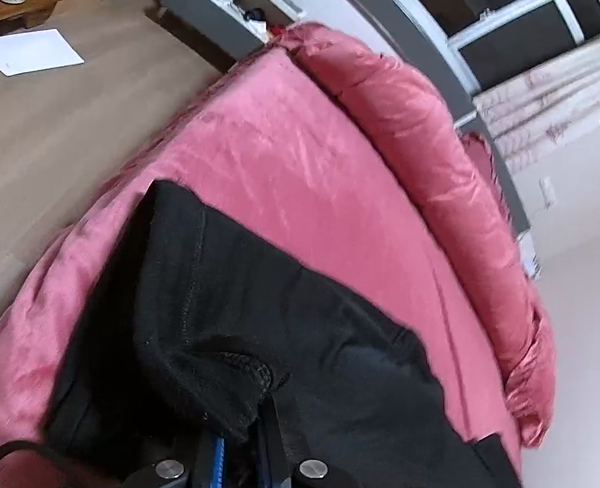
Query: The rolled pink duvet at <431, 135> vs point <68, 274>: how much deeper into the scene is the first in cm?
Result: 56.7cm
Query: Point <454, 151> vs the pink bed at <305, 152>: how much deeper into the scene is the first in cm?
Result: 31.3cm
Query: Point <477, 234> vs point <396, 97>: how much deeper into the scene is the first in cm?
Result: 13.5cm
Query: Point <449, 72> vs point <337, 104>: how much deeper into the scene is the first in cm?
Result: 88.8cm
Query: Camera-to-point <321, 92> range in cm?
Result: 73.3cm
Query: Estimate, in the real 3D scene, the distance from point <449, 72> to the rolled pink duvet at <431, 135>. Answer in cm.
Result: 126.1cm
